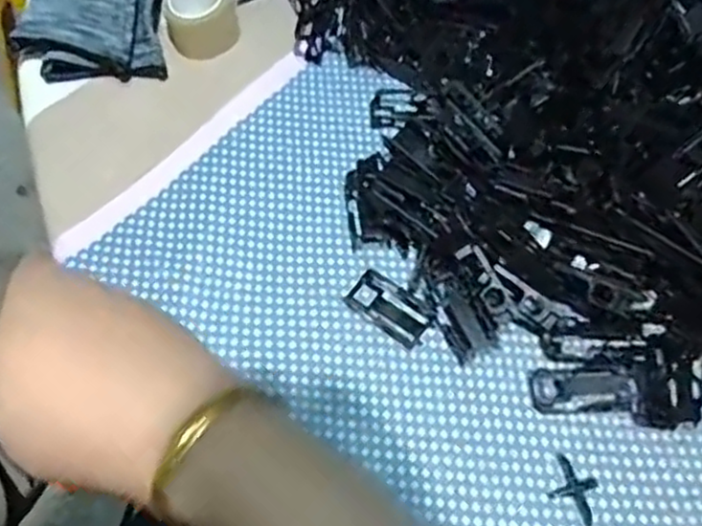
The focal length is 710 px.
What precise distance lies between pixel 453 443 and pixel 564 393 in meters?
0.05

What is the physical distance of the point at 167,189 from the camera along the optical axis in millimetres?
347

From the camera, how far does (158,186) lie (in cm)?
35.1

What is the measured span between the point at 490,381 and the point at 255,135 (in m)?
0.17

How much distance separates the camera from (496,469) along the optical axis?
0.29 meters

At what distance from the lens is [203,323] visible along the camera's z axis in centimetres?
31.7

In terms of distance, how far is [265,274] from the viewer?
0.33 meters

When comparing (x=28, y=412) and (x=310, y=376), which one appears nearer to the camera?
(x=28, y=412)

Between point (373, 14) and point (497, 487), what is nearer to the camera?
point (497, 487)

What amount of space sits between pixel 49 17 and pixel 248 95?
118mm

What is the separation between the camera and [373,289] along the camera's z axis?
1.061 ft

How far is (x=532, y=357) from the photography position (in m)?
0.31

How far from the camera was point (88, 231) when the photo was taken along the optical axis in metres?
0.34

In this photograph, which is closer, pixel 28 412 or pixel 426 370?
pixel 28 412

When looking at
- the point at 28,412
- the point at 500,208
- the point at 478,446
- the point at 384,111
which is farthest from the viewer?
the point at 384,111

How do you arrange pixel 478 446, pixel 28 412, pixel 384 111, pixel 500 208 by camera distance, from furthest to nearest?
pixel 384 111 > pixel 500 208 > pixel 478 446 > pixel 28 412

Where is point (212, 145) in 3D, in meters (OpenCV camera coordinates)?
(-0.070, -0.059, 0.357)

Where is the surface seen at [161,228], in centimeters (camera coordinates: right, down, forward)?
(-9.1, -1.7, 33.8)

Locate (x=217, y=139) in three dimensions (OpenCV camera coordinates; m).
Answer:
(-0.068, -0.063, 0.361)

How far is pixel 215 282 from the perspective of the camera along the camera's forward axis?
1.067 feet

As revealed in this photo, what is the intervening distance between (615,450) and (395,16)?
24.3 cm

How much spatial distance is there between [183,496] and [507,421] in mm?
138

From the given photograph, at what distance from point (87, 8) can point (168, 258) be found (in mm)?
152
